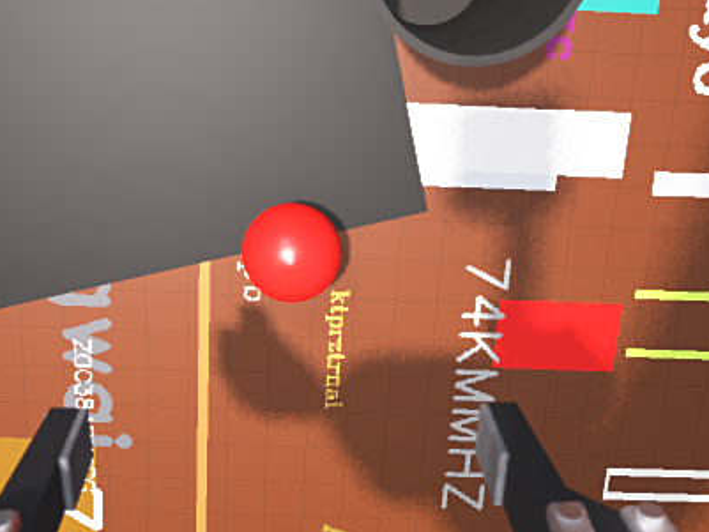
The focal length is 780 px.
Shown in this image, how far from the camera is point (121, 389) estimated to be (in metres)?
0.344

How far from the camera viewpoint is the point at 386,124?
32.1cm

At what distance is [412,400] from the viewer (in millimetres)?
357

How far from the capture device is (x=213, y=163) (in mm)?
319

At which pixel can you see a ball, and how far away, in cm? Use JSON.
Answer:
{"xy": [292, 251], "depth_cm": 29.2}

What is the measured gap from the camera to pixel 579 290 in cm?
34.9

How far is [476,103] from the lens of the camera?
322 mm

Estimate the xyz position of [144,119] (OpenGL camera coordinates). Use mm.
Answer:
(-85, 59, -312)

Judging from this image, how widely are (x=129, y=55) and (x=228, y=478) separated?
0.192m

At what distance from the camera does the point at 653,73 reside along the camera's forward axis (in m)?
0.325

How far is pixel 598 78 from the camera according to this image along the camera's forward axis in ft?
1.062

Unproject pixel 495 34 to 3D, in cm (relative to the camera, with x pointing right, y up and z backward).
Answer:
(4.5, 7.5, -25.4)
